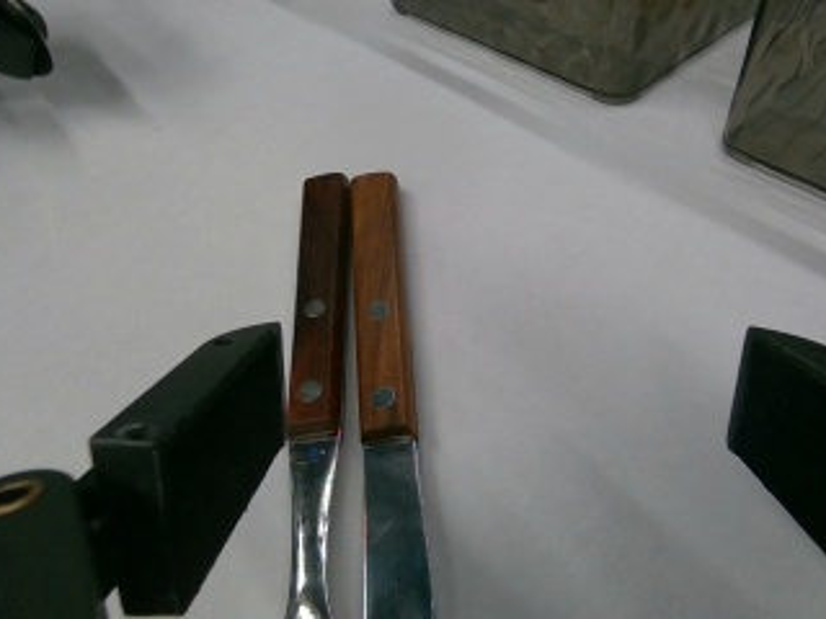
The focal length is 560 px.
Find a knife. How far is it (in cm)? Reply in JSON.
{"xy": [396, 555], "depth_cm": 11.8}
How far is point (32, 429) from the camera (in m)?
0.154
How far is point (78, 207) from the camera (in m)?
0.216
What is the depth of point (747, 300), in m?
0.151
